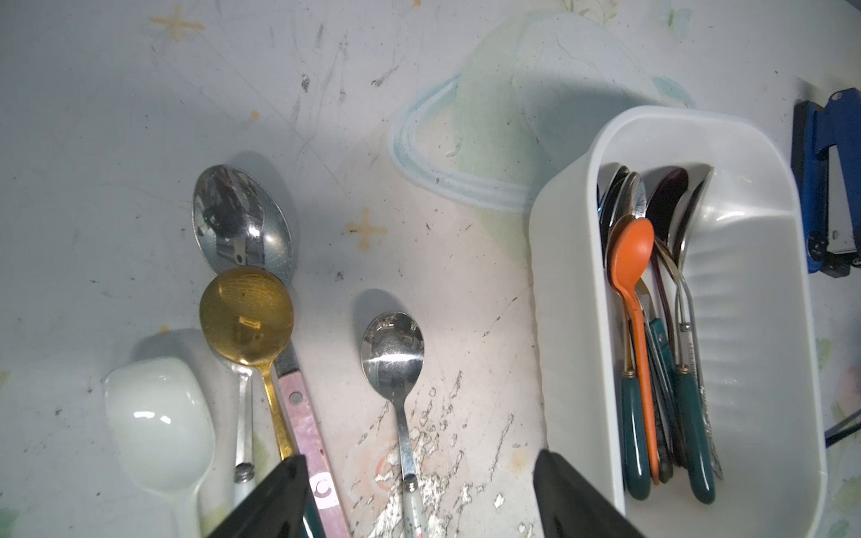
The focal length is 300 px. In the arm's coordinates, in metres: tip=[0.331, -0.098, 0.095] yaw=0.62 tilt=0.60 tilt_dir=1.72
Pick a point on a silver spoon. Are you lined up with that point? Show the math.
Silver spoon: pixel (393, 342)
Spot straight below the gripper: (382, 391)
Offset right in the picture ≈ 0.004 m
Offset up in the picture ≈ 0.027 m
Picture right, in the arm's axes = (cos(yaw), sin(yaw)) = (cos(0.62), sin(0.62)) = (0.814, 0.581)
Picture up, in the arm's axes = (-sin(yaw), cos(yaw)) = (-0.581, 0.814)
Move = offset right * picture right + offset up * picture up = 0.004 * (0.814, 0.581) + 0.027 * (-0.581, 0.814) = (-0.012, 0.024) m
New position = tip + move = (0.331, -0.098) + (-0.012, 0.024) = (0.319, -0.074) m
Length of the move = sqrt((-0.012)^2 + 0.024^2) = 0.027 m
Lined up (within 0.02 m)? 0.027 >= 0.02, so no
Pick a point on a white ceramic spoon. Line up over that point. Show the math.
White ceramic spoon: pixel (159, 421)
Spot straight below the gripper: (382, 391)
Offset right in the picture ≈ -0.102 m
Offset up in the picture ≈ -0.003 m
Picture right, in the arm's axes = (cos(yaw), sin(yaw)) = (cos(0.62), sin(0.62)) = (0.814, 0.581)
Picture up, in the arm's axes = (-sin(yaw), cos(yaw)) = (-0.581, 0.814)
Move = offset right * picture right + offset up * picture up = -0.102 * (0.814, 0.581) + (-0.003) * (-0.581, 0.814) = (-0.081, -0.062) m
New position = tip + move = (0.331, -0.098) + (-0.081, -0.062) = (0.250, -0.160) m
Length of the move = sqrt((-0.081)^2 + (-0.062)^2) = 0.102 m
Lined up already (within 0.02 m)? 0.102 >= 0.02, so no
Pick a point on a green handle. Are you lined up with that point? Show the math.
Green handle: pixel (697, 458)
Spot straight below the gripper: (382, 391)
Offset right in the picture ≈ 0.216 m
Offset up in the picture ≈ -0.054 m
Picture right, in the arm's axes = (cos(yaw), sin(yaw)) = (cos(0.62), sin(0.62)) = (0.814, 0.581)
Picture up, in the arm's axes = (-sin(yaw), cos(yaw)) = (-0.581, 0.814)
Move = offset right * picture right + offset up * picture up = 0.216 * (0.814, 0.581) + (-0.054) * (-0.581, 0.814) = (0.207, 0.082) m
New position = tip + move = (0.331, -0.098) + (0.207, 0.082) = (0.538, -0.016) m
Length of the move = sqrt(0.207^2 + 0.082^2) = 0.223 m
Lined up (within 0.02 m)? 0.223 >= 0.02, so no
